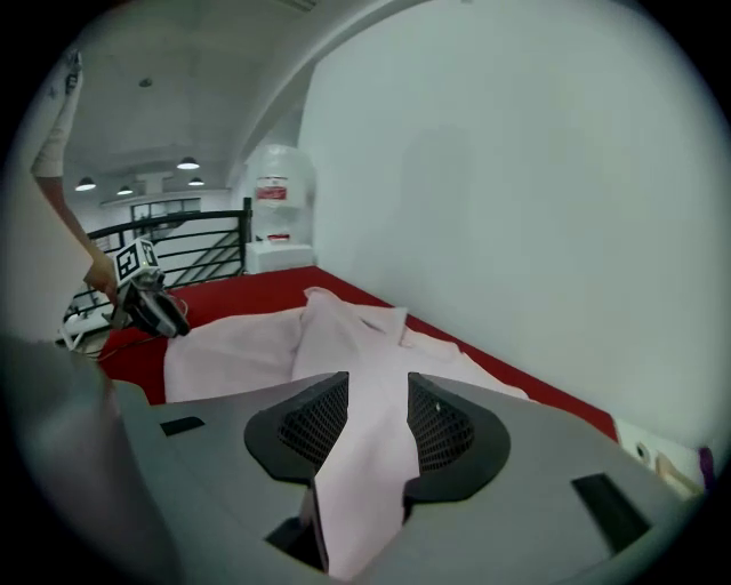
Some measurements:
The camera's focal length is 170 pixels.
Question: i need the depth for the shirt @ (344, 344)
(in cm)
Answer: 33.8 centimetres

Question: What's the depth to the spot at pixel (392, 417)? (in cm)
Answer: 20.5 centimetres

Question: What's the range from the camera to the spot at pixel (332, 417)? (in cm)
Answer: 8.7 centimetres

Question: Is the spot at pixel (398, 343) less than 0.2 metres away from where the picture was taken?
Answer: no

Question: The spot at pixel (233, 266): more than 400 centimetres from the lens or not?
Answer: no

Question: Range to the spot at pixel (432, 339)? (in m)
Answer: 0.386 metres

